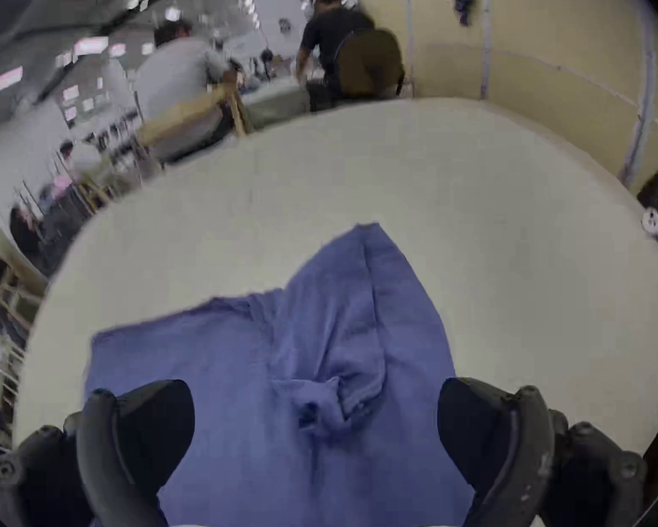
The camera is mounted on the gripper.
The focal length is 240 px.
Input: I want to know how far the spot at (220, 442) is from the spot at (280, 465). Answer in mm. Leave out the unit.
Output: 71
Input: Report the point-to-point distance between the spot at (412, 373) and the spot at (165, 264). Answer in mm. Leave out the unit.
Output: 459
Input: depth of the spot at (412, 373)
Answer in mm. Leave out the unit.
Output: 204
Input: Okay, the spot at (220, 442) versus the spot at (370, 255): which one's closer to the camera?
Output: spot at (220, 442)
